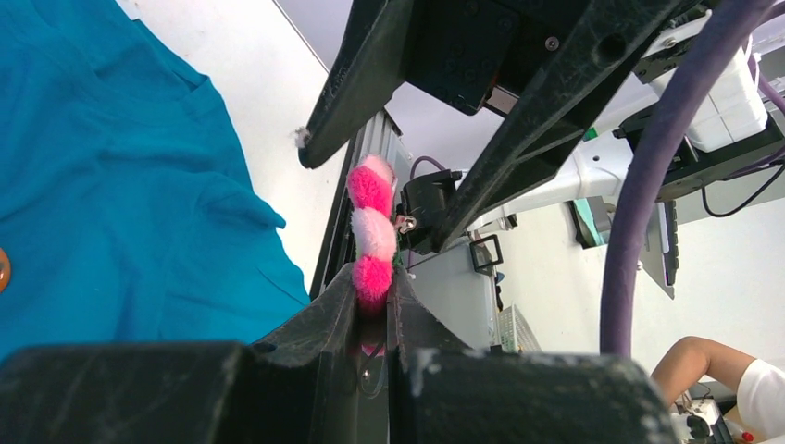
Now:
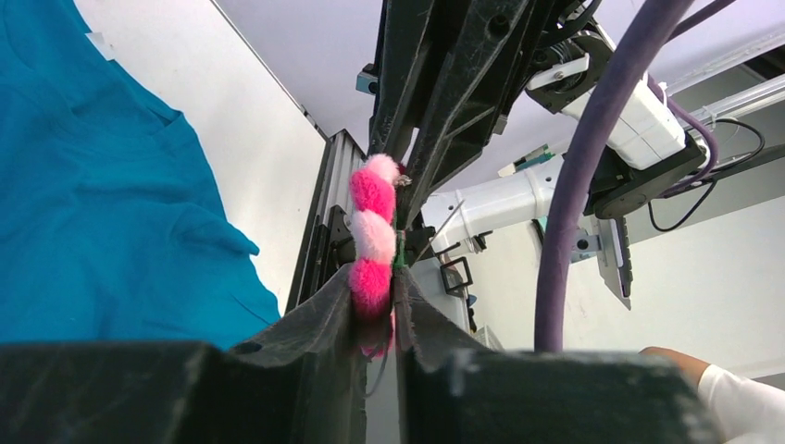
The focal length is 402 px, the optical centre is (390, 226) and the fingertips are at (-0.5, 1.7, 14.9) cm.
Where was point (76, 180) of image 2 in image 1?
[99, 146]
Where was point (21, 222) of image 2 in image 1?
[45, 189]
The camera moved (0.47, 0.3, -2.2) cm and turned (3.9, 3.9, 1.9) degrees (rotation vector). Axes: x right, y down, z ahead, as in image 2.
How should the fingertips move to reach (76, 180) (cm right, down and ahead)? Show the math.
In image 1: (99, 146)
Lens distortion: small
With the camera's turn undone = (99, 146) rotated by (-3.9, -3.9, -1.9) degrees = (56, 181)
Shift in x = 56 - 76 = -20 px
Pixels from centre = 56 - 390 = -334 px
Depth = (focal length * move right - pixels from centre * move ahead) / shift = (402 * 0.47 - (-334) * (-2.2)) / (-20) = (188.94 - 734.8) / (-20) = -545.86 / (-20) = 27.3 cm
Right of the camera: about -21.7 cm
Down from the camera: about -3.2 cm
Offset = (right, down, depth) - fingertips = (-21.7, -3.2, 27.3) - (-0.5, 1.7, 14.9) = (-21.2, -4.9, 12.4) cm
Between the fingers? no
